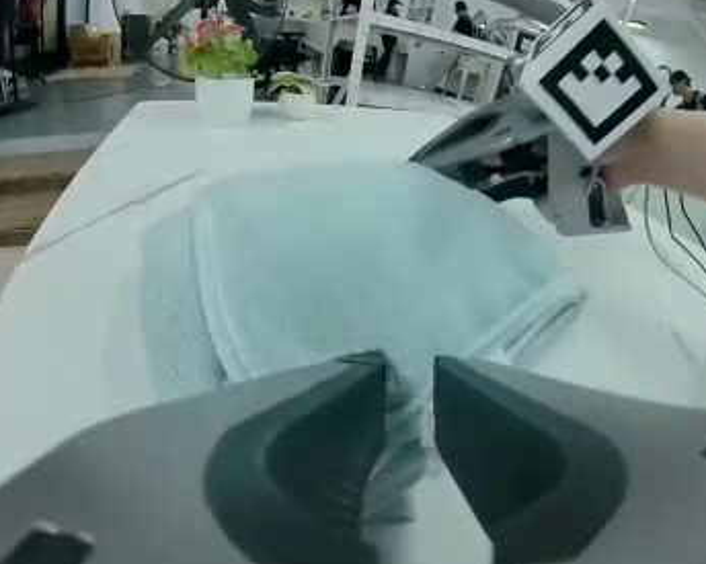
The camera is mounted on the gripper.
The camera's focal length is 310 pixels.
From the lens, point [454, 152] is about 197 millimetres away.
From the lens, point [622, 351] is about 158 millimetres away.
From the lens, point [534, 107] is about 150 millimetres away.
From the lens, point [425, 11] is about 4153 millimetres away.
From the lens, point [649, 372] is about 144 millimetres away.
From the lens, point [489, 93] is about 3707 millimetres away.
